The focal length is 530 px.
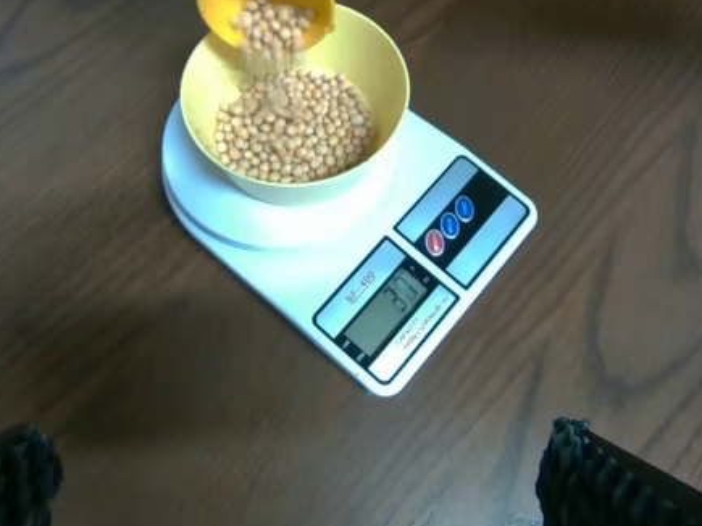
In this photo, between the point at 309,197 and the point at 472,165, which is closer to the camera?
the point at 309,197

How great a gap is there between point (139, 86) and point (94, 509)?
11.06 inches

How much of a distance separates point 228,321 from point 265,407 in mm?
55

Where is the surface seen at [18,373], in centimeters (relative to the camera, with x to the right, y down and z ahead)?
(-19.6, 6.5, 29.0)

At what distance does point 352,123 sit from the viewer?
30.7cm

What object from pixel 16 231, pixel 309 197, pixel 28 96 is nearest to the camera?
pixel 309 197

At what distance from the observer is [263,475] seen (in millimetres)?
277

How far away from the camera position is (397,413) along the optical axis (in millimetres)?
293

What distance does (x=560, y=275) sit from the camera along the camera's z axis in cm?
32.7

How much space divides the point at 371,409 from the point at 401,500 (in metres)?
0.05

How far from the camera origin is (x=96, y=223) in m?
0.33

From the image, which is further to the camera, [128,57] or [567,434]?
[128,57]

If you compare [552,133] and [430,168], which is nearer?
[430,168]

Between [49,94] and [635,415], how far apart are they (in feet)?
1.42

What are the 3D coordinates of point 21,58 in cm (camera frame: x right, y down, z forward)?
(-24.9, -15.5, 37.6)

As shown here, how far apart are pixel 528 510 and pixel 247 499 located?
0.15 metres

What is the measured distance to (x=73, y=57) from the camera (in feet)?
1.24

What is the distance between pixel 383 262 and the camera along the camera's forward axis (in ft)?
1.00

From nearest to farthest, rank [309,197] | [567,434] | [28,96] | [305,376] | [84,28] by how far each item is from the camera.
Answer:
1. [567,434]
2. [309,197]
3. [305,376]
4. [28,96]
5. [84,28]

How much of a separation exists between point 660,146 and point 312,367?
10.69 inches

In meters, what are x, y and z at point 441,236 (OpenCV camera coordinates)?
(0.052, -0.015, 0.313)

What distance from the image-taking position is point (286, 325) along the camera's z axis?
309 millimetres

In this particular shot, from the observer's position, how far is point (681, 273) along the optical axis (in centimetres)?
33.1
